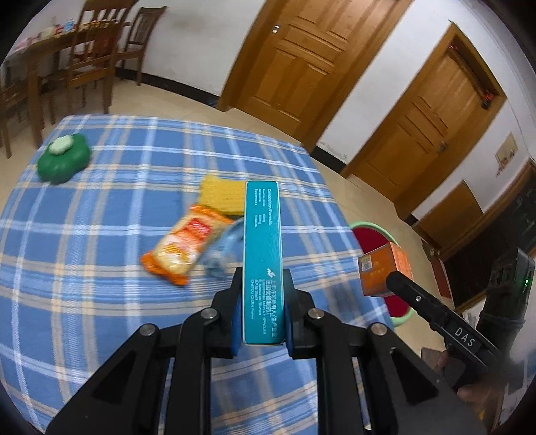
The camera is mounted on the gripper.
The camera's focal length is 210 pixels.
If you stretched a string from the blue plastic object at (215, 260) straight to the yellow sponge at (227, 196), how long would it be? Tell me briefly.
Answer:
About 3.3 in apart.
